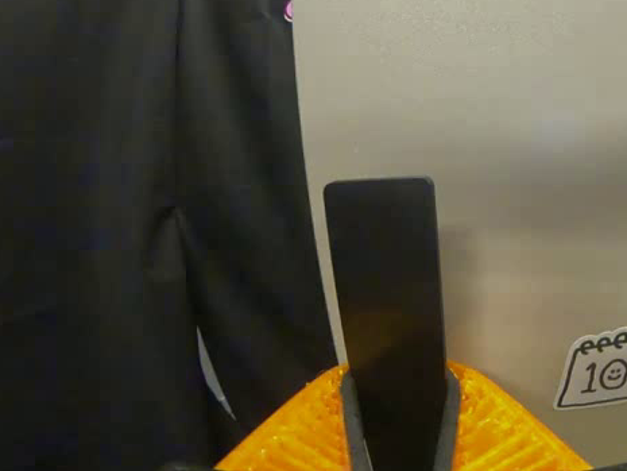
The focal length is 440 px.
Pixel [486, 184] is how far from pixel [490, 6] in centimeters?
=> 7 cm
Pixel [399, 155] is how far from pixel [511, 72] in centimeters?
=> 5 cm
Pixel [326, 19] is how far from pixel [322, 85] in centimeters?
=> 3 cm
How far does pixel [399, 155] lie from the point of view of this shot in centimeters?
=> 14 cm
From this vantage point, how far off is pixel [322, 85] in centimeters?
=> 15 cm
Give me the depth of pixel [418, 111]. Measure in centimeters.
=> 13 cm
